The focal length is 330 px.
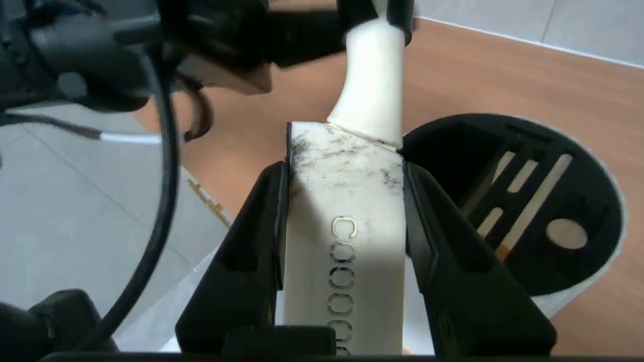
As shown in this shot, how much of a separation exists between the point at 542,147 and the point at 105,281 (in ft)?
4.194

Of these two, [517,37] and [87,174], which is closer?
[517,37]

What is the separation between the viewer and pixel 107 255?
105.4 centimetres

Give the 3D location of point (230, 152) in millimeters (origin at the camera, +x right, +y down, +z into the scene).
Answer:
(-169, -52, 623)

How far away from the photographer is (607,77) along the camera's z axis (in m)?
0.525

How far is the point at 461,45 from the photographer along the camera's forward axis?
0.674m

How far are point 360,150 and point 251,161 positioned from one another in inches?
19.31

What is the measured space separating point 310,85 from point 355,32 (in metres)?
0.578

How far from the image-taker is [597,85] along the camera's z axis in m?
0.522

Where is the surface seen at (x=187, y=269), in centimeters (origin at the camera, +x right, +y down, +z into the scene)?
(-52.5, 35.6, 130.0)

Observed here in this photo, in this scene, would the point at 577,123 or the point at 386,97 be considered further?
the point at 577,123

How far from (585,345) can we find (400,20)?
14.62 inches

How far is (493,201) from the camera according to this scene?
0.722ft

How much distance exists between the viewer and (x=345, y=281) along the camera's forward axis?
11.5 cm

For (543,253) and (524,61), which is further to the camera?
(524,61)

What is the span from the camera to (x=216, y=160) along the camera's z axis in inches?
24.34

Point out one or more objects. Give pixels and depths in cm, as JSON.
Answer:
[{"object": "spatula", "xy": [342, 231], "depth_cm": 11.8}]

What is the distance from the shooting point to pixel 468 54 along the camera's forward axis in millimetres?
649
